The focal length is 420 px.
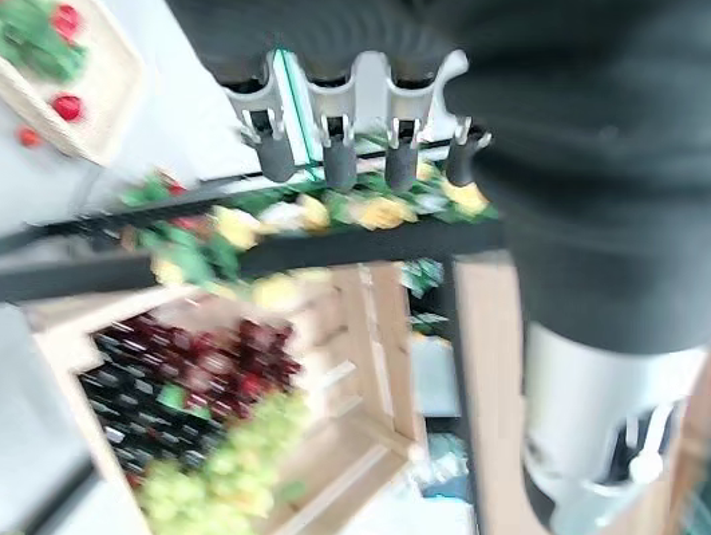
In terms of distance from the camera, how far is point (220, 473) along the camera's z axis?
1.605 ft

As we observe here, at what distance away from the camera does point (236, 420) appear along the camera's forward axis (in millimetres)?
521

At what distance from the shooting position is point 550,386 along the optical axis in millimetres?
95

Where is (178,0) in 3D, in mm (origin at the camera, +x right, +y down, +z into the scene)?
(-28, -43, 75)

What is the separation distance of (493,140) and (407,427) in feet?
2.377

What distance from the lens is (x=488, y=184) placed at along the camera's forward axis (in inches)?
3.04

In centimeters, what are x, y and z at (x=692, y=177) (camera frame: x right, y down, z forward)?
(4.6, -1.2, 5.7)

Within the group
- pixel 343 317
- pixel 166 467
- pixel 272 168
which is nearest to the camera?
pixel 272 168

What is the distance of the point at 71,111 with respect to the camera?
0.869 m

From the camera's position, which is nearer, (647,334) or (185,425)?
(647,334)

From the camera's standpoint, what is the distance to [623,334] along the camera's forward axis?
0.252ft

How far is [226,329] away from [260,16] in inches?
21.30

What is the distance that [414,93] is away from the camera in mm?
137

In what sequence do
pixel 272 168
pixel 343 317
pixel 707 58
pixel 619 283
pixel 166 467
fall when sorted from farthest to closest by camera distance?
pixel 343 317 > pixel 166 467 > pixel 272 168 > pixel 619 283 > pixel 707 58

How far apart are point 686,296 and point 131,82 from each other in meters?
1.127

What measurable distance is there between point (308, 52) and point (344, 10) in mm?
13

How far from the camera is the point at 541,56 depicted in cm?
5.6

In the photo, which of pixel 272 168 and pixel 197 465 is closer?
pixel 272 168

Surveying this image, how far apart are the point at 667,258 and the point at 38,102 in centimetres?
97.1

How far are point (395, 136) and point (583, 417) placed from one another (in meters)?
0.123

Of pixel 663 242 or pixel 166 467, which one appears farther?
pixel 166 467

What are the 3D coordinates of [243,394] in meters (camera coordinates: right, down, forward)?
(-0.143, 0.163, 0.528)

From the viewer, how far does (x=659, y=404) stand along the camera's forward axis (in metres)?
0.085
